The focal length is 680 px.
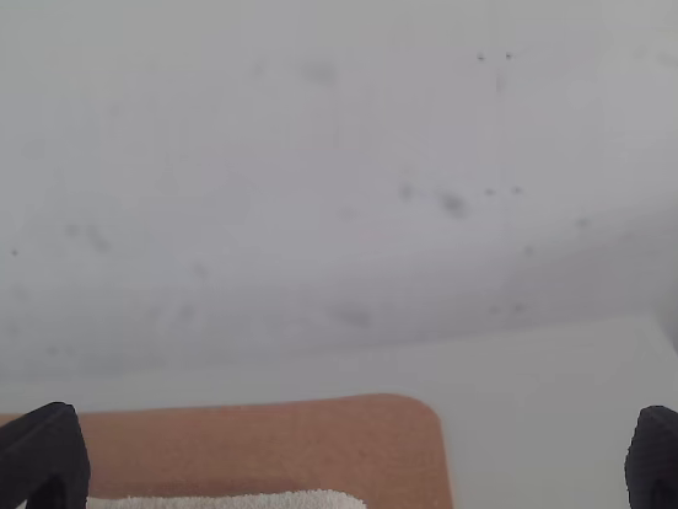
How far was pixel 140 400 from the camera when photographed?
47.1 centimetres

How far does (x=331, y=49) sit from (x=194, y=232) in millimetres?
212

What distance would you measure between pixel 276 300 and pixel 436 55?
281mm

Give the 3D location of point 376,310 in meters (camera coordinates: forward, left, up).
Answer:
(0.678, -0.037, -0.056)

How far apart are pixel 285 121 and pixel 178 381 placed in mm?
243

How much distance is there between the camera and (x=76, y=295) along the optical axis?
0.65 metres

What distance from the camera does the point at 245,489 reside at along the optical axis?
14.73 inches

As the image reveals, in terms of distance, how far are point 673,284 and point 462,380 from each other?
0.39 m

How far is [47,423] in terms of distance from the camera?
0.286ft

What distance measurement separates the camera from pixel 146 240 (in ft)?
2.05

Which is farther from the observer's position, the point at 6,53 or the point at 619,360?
the point at 6,53

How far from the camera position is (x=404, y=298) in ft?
2.21

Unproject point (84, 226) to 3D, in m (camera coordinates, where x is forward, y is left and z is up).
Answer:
(0.613, 0.248, 0.028)

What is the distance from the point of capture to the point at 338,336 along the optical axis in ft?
2.26

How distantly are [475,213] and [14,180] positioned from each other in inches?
17.86

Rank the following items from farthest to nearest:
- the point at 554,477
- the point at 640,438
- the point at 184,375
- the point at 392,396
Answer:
the point at 184,375 → the point at 392,396 → the point at 554,477 → the point at 640,438

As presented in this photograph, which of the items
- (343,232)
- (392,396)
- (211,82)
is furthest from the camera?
(343,232)

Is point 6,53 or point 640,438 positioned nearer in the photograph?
point 640,438

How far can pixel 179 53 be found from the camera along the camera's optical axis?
54.7 cm

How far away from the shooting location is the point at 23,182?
23.12 inches

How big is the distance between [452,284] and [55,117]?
16.63 inches

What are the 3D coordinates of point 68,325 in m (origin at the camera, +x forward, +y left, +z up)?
(0.661, 0.288, -0.072)

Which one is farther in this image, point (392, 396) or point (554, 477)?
point (392, 396)
